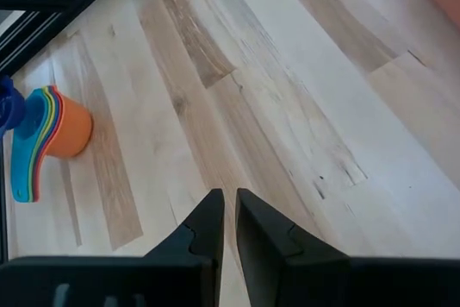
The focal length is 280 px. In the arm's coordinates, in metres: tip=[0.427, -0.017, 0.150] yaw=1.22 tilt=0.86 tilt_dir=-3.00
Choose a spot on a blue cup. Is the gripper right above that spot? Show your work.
Blue cup: pixel (1, 113)
Where the gripper would land: (301, 234)
Error right in the image ≈ -0.285 m
Error up in the image ≈ 0.131 m
Image right, in the arm's axes = (cos(yaw), sin(yaw)) = (cos(1.22), sin(1.22)) = (0.344, 0.939)
Image up, in the arm's axes = (-sin(yaw), cos(yaw)) = (-0.939, 0.344)
Move = error right · image right + error up · image up = -0.285 · (0.344, 0.939) + 0.131 · (-0.939, 0.344) = (-0.221, -0.223) m
Goal = tip + move = (0.427, -0.017) + (-0.221, -0.223) = (0.206, -0.240) m
Length of the move = √((-0.221)² + (-0.223)²) = 0.314 m
Lined up (within 0.02 m)? 0.314 ≥ 0.02, so no
